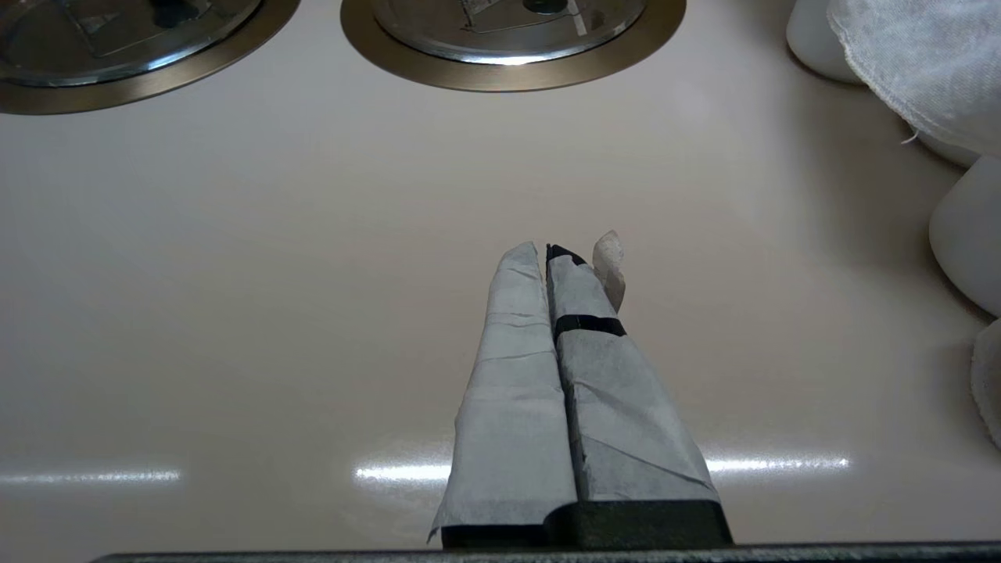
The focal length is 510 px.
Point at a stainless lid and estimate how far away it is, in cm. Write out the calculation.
Position in the image: (488, 32)
Endpoints: (388, 32), (622, 32)
Apparent span = 622 - 388 = 234 px
True span ≈ 19.4 cm
Distance = focal length * true span / apparent span = 510 * 19.4 / 234 = 42.3 cm
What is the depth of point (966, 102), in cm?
20.8
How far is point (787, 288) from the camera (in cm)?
26.6
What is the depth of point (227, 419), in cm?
23.5
